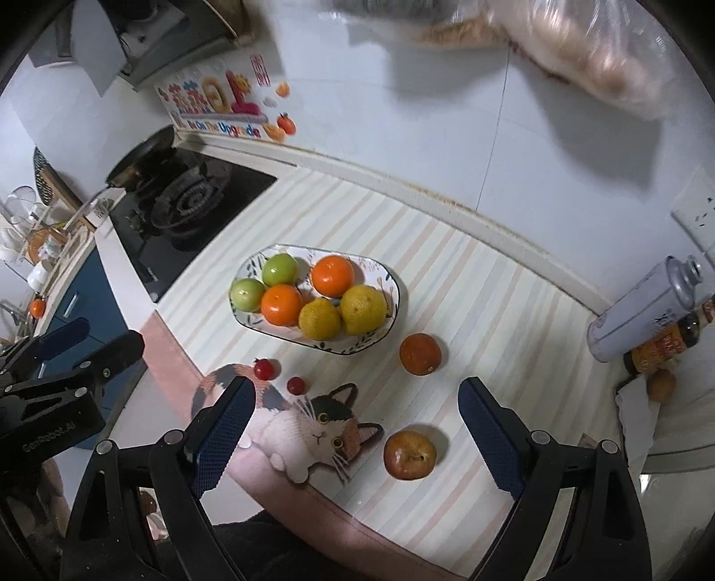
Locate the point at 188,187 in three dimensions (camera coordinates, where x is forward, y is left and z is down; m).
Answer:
(0.617, 0.464, -0.325)

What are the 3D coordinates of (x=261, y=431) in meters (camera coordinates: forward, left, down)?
(0.357, 0.137, 0.186)

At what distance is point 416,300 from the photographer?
1.380 ft

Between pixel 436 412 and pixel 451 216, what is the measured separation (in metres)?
0.331

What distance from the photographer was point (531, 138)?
0.827 feet

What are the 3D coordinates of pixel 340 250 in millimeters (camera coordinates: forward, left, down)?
(479, 26, -95)

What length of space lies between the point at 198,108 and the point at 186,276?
63.5cm

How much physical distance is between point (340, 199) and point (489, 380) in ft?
1.431

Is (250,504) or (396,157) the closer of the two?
(396,157)

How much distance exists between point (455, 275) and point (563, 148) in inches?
10.55

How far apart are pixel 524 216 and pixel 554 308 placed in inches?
6.45

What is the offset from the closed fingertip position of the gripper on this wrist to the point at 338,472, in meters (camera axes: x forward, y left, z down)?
(0.193, 0.024, 0.190)

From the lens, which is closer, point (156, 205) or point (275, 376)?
point (275, 376)

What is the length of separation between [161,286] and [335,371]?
439mm

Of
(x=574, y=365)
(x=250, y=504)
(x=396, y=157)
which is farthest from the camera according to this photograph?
(x=250, y=504)

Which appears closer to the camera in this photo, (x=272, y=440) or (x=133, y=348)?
(x=133, y=348)

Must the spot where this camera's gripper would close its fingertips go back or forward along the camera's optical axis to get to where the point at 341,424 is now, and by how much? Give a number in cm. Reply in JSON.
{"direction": "forward", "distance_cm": 22.3}

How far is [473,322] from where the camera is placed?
1.289ft

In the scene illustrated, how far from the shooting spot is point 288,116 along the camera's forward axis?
1.608 feet

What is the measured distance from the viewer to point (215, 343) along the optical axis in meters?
0.429

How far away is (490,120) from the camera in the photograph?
27.1 cm

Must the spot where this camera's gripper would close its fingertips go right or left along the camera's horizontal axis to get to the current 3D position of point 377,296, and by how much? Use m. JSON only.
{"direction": "right", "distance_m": 0.028}

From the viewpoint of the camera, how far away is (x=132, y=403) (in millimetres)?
1194

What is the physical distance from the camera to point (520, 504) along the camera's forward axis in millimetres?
44

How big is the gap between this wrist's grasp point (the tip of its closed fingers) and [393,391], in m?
0.255

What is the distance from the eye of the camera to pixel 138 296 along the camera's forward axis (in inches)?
19.91

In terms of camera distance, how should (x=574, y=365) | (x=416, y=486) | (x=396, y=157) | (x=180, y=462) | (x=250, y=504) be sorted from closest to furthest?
(x=180, y=462) → (x=416, y=486) → (x=574, y=365) → (x=396, y=157) → (x=250, y=504)
